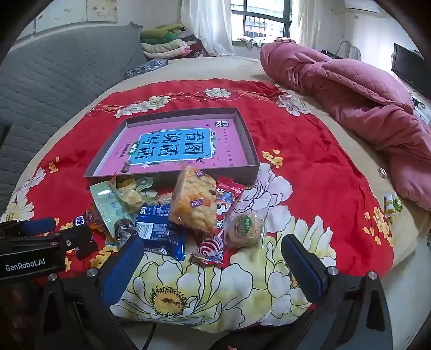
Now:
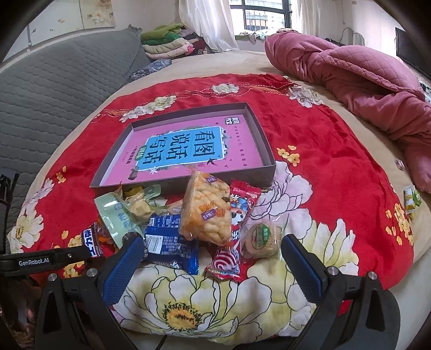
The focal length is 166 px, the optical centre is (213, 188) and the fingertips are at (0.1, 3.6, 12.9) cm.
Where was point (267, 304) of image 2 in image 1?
[249, 290]
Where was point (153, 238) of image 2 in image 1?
[144, 225]
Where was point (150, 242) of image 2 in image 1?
[140, 228]
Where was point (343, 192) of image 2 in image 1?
[323, 194]
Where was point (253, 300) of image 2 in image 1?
[235, 285]
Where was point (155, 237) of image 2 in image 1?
[146, 224]
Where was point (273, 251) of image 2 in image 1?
[253, 240]
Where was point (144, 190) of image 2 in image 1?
[137, 182]
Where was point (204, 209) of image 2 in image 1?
[193, 198]
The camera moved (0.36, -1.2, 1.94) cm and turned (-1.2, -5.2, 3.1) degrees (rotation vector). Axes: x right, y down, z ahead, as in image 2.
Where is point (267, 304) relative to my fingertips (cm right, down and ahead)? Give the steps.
Match in image 1: (249, 290)
Lens distortion: too large to triangulate
Depth: about 12.8 cm
Right of the camera: about 5.4 cm
Down from the camera: about 11.5 cm
From the fingertips = (right, down, depth) - fingertips = (5.4, 11.5, 12.8) - (0.1, 3.6, 12.9) = (5.3, 7.9, -0.1) cm
If I closed now, would that point be between the fingertips? no
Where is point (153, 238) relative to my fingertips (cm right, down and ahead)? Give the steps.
Match in image 1: (144, 225)
Lens distortion: small
Without the rotation = (144, 225) rotated by (1.2, 5.2, -3.1) degrees = (163, 223)
Shift in y = 223 - 238 = -15 px
Pixels from centre = 223 - 188 = 35 px
Depth = (focal length * move down - pixels from centre * move ahead) / shift = (166 * (-1.2) - 35 * 1.94) / (-15) = (-199.2 - 67.9) / (-15) = -267.1 / (-15) = 17.8 cm
Right of the camera: about -7.0 cm
Down from the camera: about 5.9 cm
From the fingertips = (right, down, depth) - fingertips = (-7.0, 5.9, 17.8) - (0.1, 3.6, 12.9) = (-7.1, 2.3, 4.9) cm
If I closed now, would that point be between the fingertips? no
